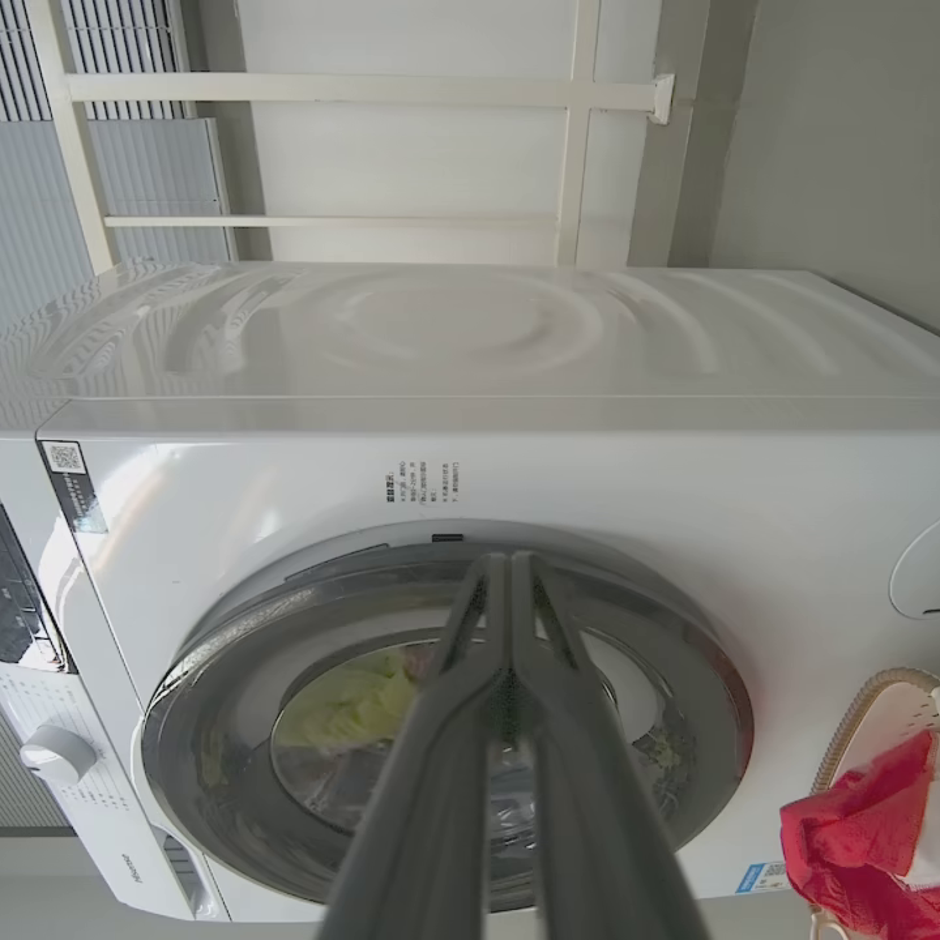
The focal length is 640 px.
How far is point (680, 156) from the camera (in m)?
0.981
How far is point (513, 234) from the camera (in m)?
1.111
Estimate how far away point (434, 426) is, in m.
0.367
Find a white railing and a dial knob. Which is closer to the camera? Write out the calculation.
White railing: at (580, 95), depth ≈ 98.0 cm
Dial knob: at (58, 755), depth ≈ 47.3 cm
Depths: 47.3 < 98.0
Closer: dial knob
